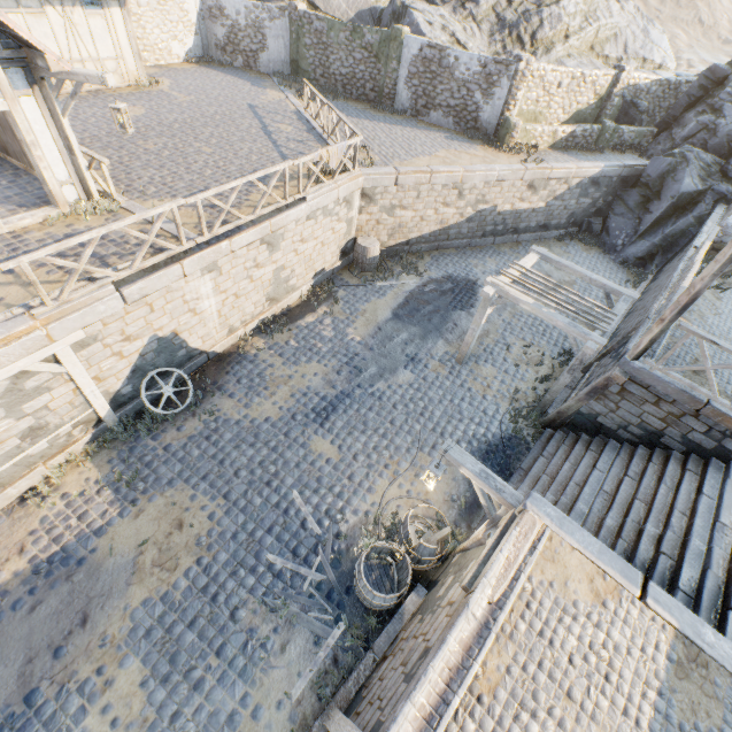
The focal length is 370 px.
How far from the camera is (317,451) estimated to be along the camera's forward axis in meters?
9.24

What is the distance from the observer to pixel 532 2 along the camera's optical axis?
69.3 ft

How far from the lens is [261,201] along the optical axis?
9802 mm

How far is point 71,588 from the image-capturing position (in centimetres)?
677

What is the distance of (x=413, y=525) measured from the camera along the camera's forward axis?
8.25 meters

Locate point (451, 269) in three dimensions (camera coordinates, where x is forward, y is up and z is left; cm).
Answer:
(1573, 412, -364)

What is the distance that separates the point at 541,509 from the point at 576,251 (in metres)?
17.0

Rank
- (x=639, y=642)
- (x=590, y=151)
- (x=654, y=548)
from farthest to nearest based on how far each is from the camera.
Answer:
(x=590, y=151) → (x=654, y=548) → (x=639, y=642)

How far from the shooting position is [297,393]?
34.0 feet

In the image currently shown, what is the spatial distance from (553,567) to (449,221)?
46.7ft

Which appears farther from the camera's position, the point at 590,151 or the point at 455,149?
the point at 590,151

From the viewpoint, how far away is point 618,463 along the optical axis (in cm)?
852

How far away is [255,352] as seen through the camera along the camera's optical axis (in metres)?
11.2

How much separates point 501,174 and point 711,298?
8.72m

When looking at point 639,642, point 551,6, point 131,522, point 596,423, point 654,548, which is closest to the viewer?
point 639,642

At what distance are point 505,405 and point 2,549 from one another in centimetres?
1203

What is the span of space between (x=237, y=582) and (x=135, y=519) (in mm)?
2575

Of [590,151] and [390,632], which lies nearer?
[390,632]

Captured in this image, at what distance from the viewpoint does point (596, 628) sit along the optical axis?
4.48m

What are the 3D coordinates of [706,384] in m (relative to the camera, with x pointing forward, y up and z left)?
(7.70, -0.39, -7.13)

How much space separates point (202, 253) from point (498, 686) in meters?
9.39

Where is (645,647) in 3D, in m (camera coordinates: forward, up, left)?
(4.40, -3.38, -3.35)

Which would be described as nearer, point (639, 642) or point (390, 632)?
point (639, 642)
